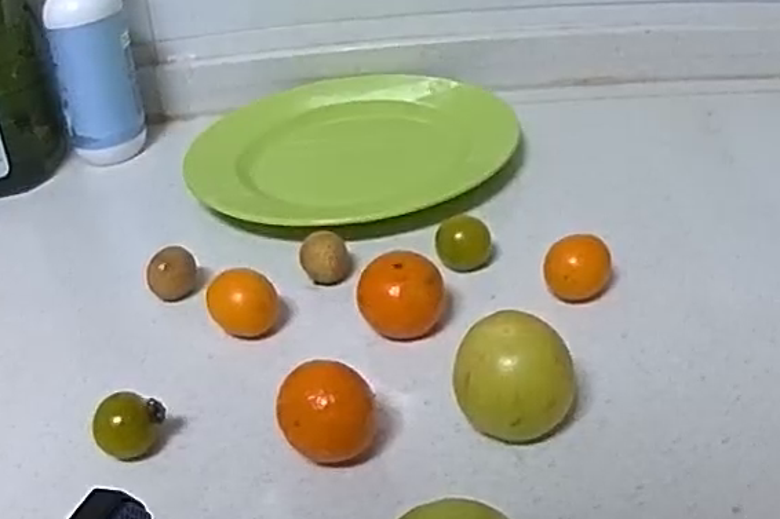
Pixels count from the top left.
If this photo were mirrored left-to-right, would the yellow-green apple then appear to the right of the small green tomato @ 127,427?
No
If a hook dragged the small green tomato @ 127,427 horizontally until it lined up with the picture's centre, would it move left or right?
Right
